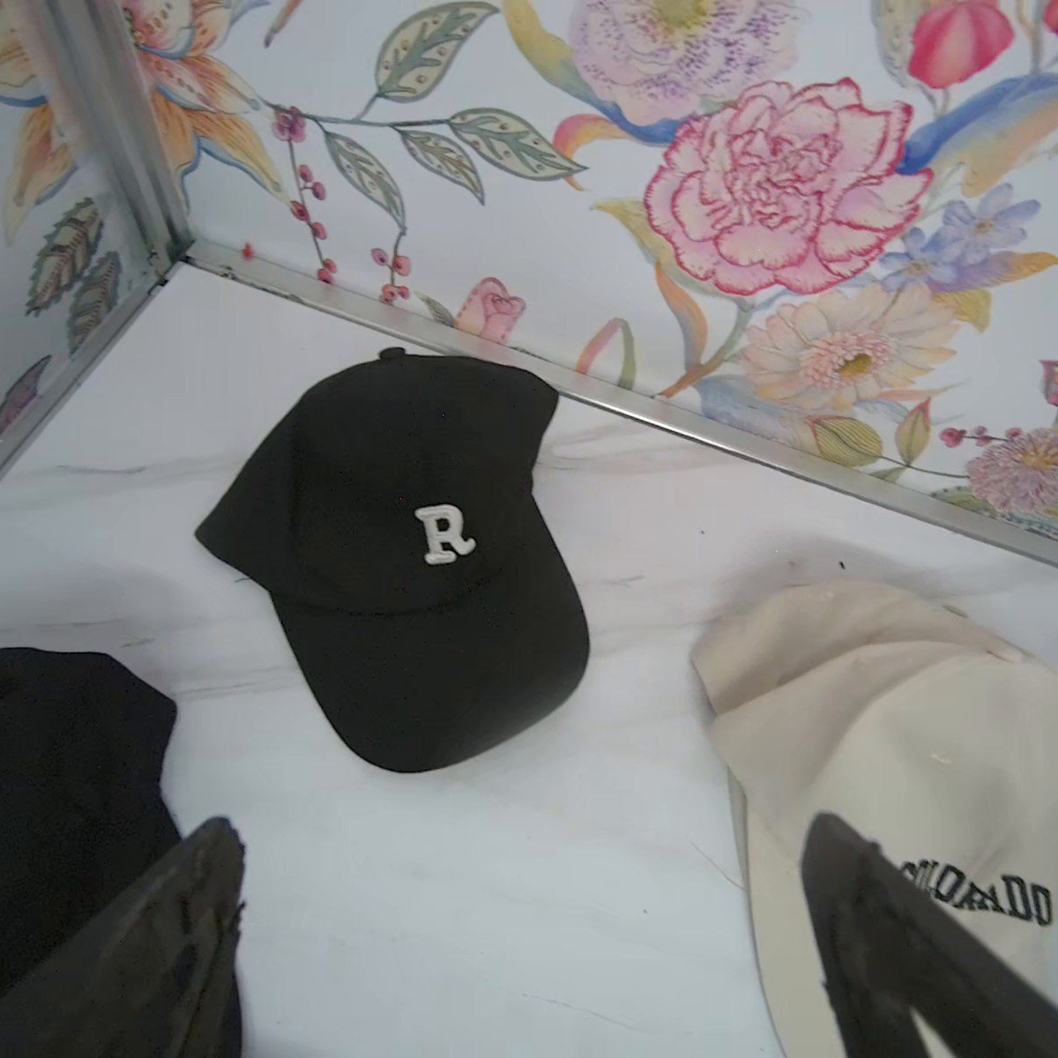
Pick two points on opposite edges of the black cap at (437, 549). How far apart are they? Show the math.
Real size ≈ 21.3 cm
Edge pixels: (317, 383), (552, 709)
Apparent size = √((552 - 317)² + (709 - 383)²) = 402 px
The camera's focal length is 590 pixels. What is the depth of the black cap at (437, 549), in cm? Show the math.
Depth = focal length · real size / apparent size = 590 · 21.3 / 402 = 31.3 cm
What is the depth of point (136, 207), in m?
0.454
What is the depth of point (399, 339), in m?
0.473
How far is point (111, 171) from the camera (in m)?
0.433
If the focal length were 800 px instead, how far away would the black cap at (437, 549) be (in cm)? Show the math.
Depth = focal length · real size / apparent size = 800 · 21.3 / 402 = 42.4 cm
